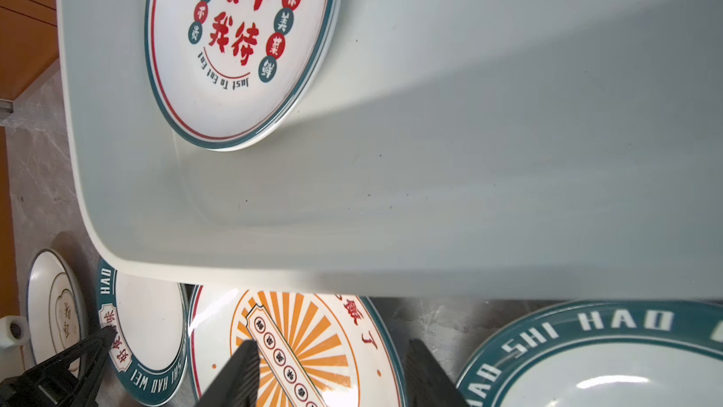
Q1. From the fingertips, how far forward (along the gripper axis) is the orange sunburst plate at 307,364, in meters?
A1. Close to 0.081 meters.

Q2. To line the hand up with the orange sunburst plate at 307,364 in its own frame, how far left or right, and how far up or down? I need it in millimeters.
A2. Go 16 millimeters to the left and 124 millimeters down.

